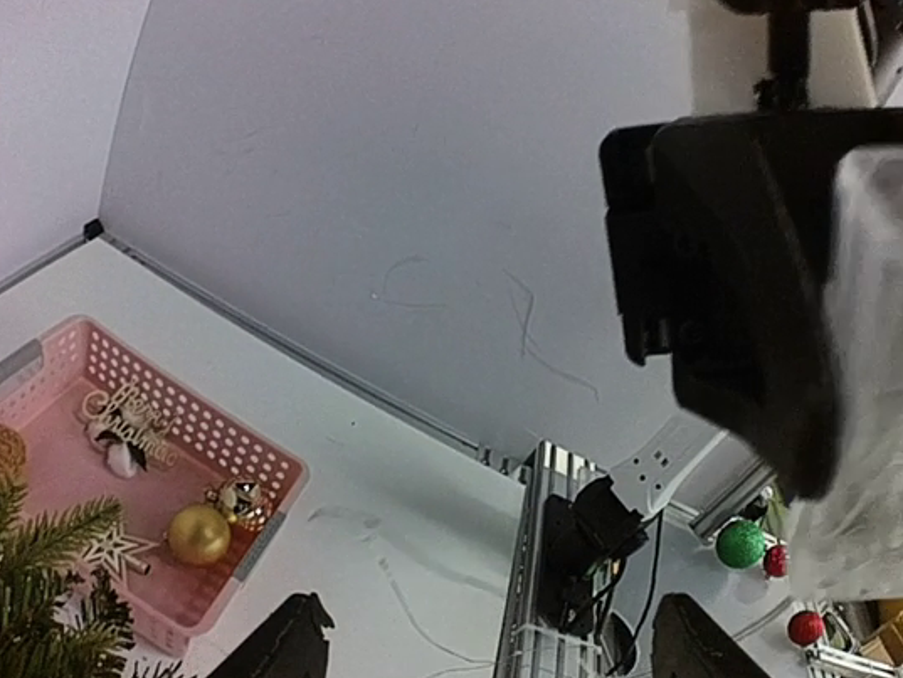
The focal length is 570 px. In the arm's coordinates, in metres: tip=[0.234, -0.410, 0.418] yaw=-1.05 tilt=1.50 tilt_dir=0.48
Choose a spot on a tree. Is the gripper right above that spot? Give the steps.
Tree: at (47, 675)
Going straight down, the gripper lands at: (493, 626)
Offset right in the image ≈ -0.095 m
Offset up in the image ≈ -0.005 m
Image right, in the arm's axes = (cos(yaw), sin(yaw)) = (cos(-1.05), sin(-1.05)) = (0.498, -0.867)
Image up, in the arm's axes = (-sin(yaw), cos(yaw)) = (0.867, 0.498)
Move = offset right × image right + offset up × image up = -0.095 × (0.498, -0.867) + (-0.005) × (0.867, 0.498) = (-0.052, 0.080) m
New position = tip + move = (0.234, -0.410) + (-0.052, 0.080) = (0.182, -0.330) m
Length of the move = √((-0.052)² + 0.080²) = 0.095 m
Lined up (within 0.02 m)? 0.095 ≥ 0.02, so no
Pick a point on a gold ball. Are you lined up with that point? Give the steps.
Gold ball: at (197, 537)
Going straight down, the gripper lands at: (493, 626)
Offset right in the image ≈ -0.096 m
Offset up in the image ≈ 0.222 m
Image right, in the arm's axes = (cos(yaw), sin(yaw)) = (cos(-1.05), sin(-1.05)) = (0.498, -0.867)
Image up, in the arm's axes = (-sin(yaw), cos(yaw)) = (0.867, 0.498)
Move = offset right × image right + offset up × image up = -0.096 × (0.498, -0.867) + 0.222 × (0.867, 0.498) = (0.145, 0.194) m
New position = tip + move = (0.234, -0.410) + (0.145, 0.194) = (0.379, -0.216) m
Length of the move = √(0.145² + 0.194²) = 0.242 m
Lined up (within 0.02 m)? 0.242 ≥ 0.02, so no
